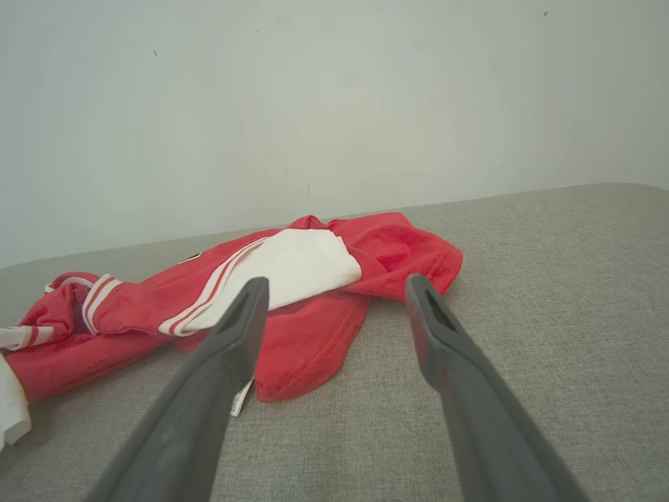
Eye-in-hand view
depth of the spot at (498, 395) (meters): 0.064
farther from lens, the spot at (279, 436) or the spot at (254, 49): spot at (254, 49)
lens-to-spot at (237, 359) distance (meters): 0.083
the spot at (60, 457) or the spot at (172, 131) in front: spot at (60, 457)
